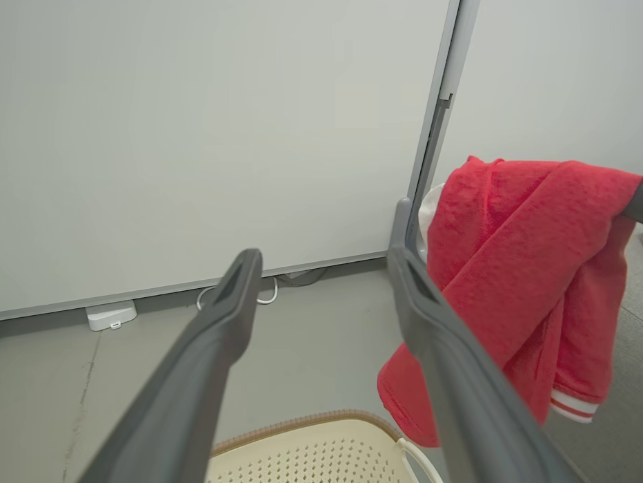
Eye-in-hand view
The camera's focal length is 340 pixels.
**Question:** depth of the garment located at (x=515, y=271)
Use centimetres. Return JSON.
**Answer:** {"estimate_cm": 20}

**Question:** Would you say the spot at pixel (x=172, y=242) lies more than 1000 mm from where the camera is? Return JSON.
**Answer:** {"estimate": false}

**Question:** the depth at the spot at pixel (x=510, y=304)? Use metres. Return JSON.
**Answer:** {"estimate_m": 0.20}

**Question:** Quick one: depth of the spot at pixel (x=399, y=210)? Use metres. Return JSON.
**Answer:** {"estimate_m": 0.88}

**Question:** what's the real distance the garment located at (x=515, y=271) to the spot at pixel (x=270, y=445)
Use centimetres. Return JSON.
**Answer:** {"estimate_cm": 37}

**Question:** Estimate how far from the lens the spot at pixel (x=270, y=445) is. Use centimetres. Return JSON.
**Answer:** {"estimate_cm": 42}

